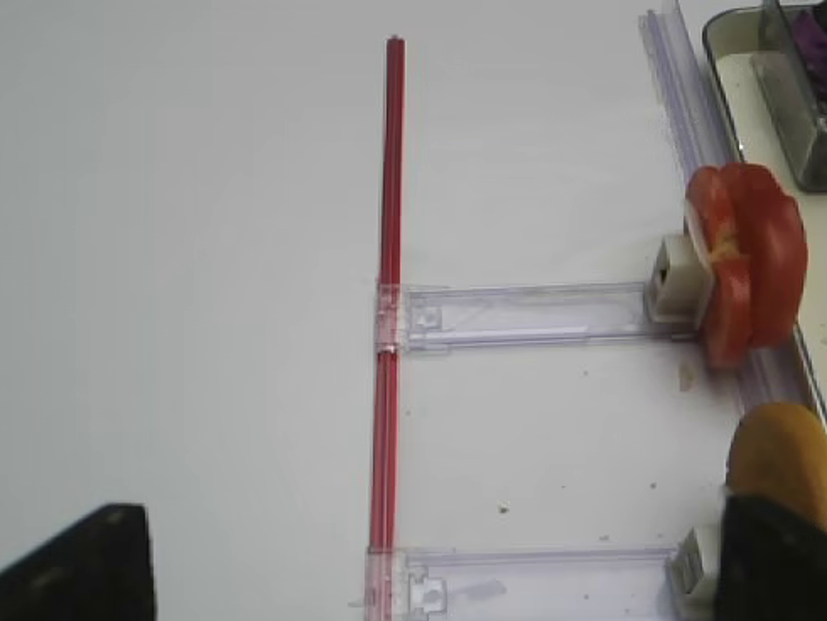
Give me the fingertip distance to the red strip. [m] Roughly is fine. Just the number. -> 0.22
